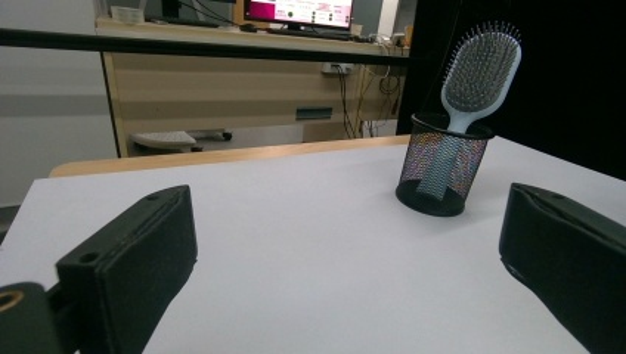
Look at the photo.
> What's the camera depth reading for the surface at (111, 58)? [centimetres] Leave out the unit.
116.0
> What margin of depth does the surface at (371, 71) have over the surface at (372, 286)? [centimetres] Leave out the unit.
140.8
> Tell me the distance between the surface at (371, 71) and the surface at (372, 286). [centimetres] Leave out the unit.
156.5
